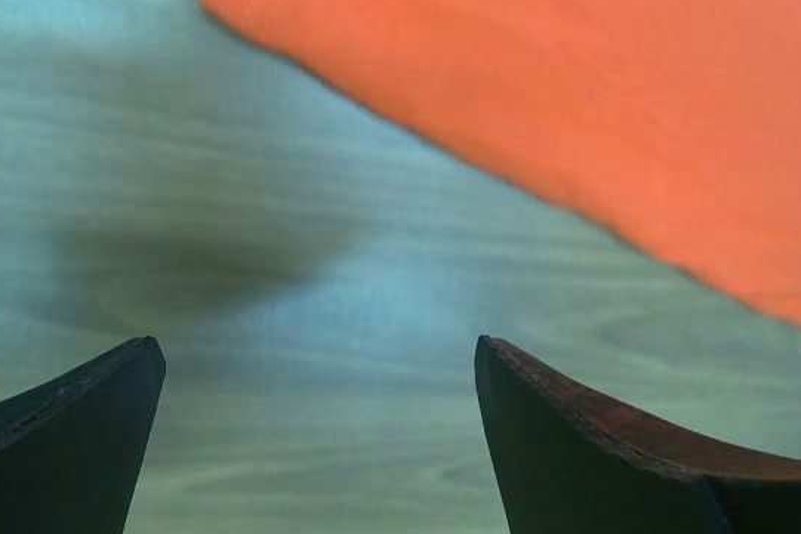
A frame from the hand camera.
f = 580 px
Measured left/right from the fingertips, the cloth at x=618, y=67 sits 9.9 cm to the right.
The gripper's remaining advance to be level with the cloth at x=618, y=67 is 9.5 cm.
